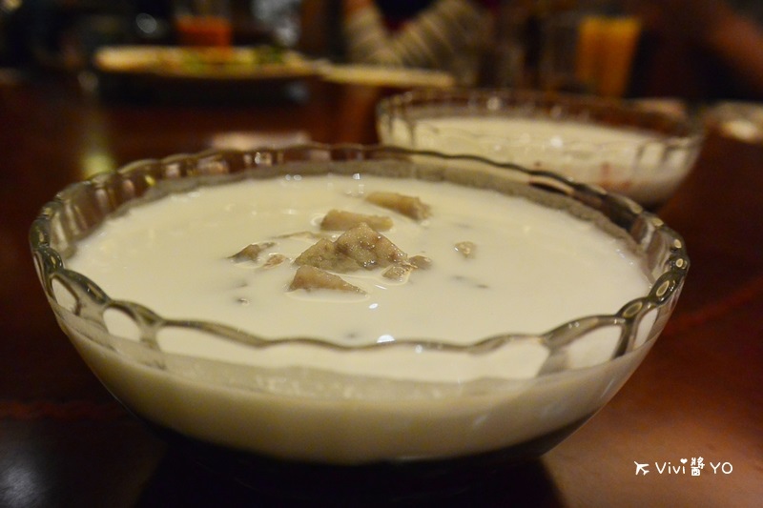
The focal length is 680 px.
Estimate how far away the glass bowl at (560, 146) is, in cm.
30.7
